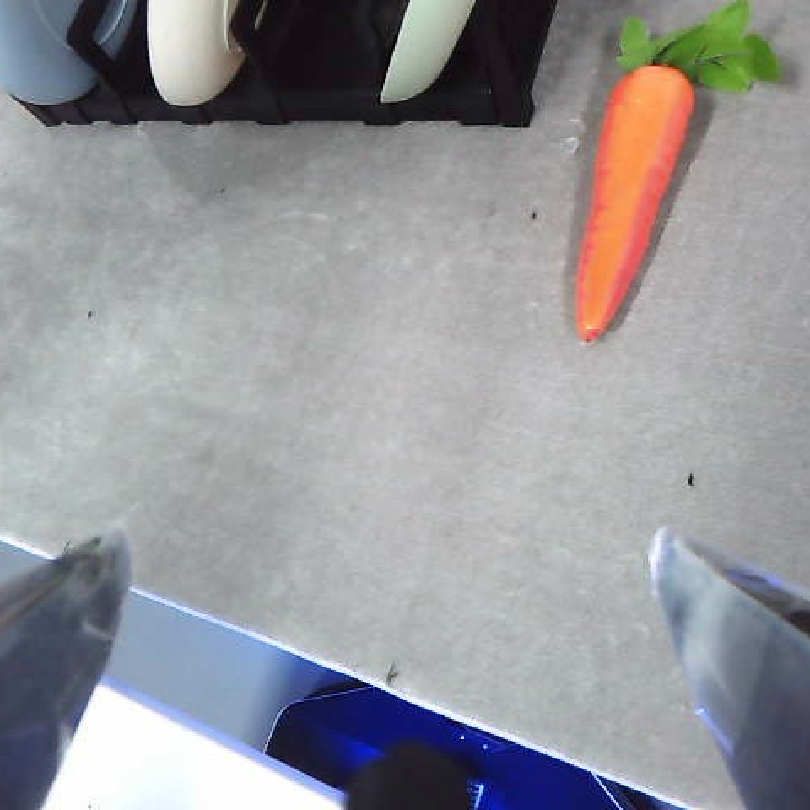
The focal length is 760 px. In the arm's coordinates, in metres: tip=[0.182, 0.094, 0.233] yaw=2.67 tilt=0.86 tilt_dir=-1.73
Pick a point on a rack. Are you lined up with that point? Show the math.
Rack: pixel (302, 70)
Spot straight below the gripper: (570, 675)
Offset right in the image ≈ -0.134 m
Offset up in the image ≈ 0.367 m
Image right, in the arm's axes = (cos(yaw), sin(yaw)) = (cos(2.67), sin(2.67)) = (-0.891, 0.454)
Image up, in the arm's axes = (-sin(yaw), cos(yaw)) = (-0.454, -0.891)
Move = offset right × image right + offset up × image up = -0.134 × (-0.891, 0.454) + 0.367 × (-0.454, -0.891) = (-0.047, -0.388) m
Goal = tip + move = (0.182, 0.094) + (-0.047, -0.388) = (0.135, -0.294) m
Distance to move = √((-0.047)² + (-0.388)²) = 0.391 m
Lined up (within 0.02 m)? 0.391 ≥ 0.02, so no
